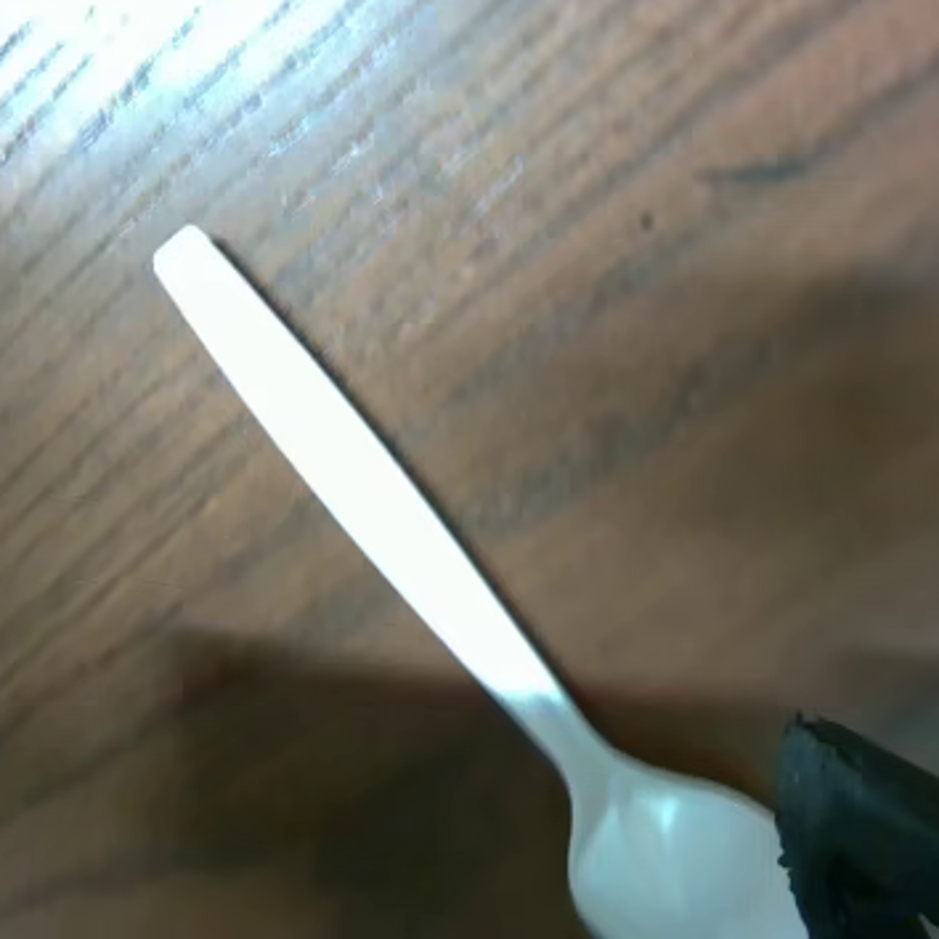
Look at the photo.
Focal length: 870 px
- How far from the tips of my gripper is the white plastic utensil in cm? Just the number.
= 8.1
